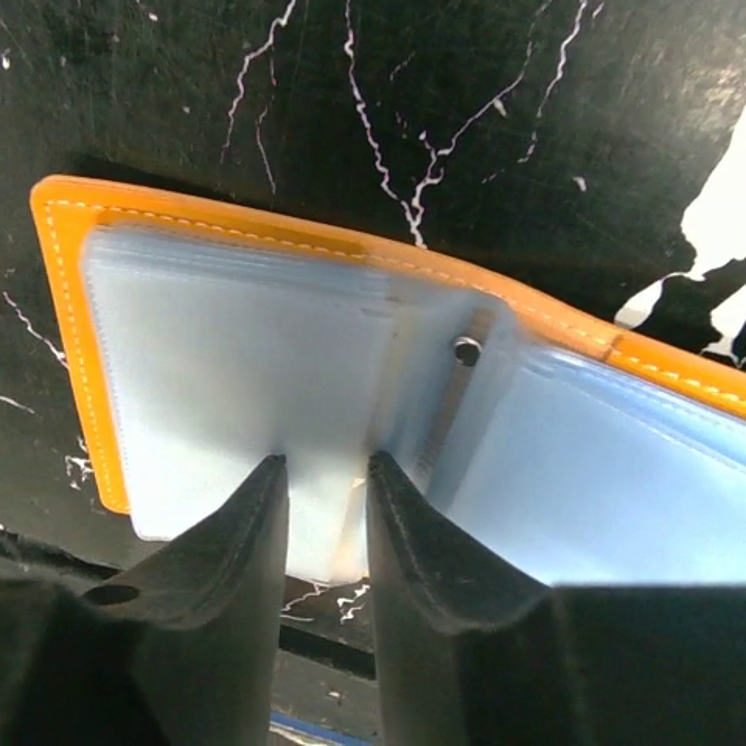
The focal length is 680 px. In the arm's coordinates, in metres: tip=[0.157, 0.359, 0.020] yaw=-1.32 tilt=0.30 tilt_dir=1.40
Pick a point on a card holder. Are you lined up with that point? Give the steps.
Card holder: at (306, 358)
Spot straight below the gripper: (325, 466)
Offset right in the image: about -0.002 m
Offset up in the image: about 0.035 m
Image right, in the arm's axes = (cos(yaw), sin(yaw)) = (cos(-1.32), sin(-1.32)) = (0.248, -0.969)
Image up, in the arm's axes = (-sin(yaw), cos(yaw)) = (0.969, 0.248)
Move = offset right * image right + offset up * image up = -0.002 * (0.248, -0.969) + 0.035 * (0.969, 0.248) = (0.033, 0.011) m
New position = tip + move = (0.157, 0.359) + (0.033, 0.011) = (0.190, 0.370) m
Distance to move = sqrt(0.033^2 + 0.011^2) = 0.035 m
Lined up (within 0.02 m)? 0.035 >= 0.02, so no
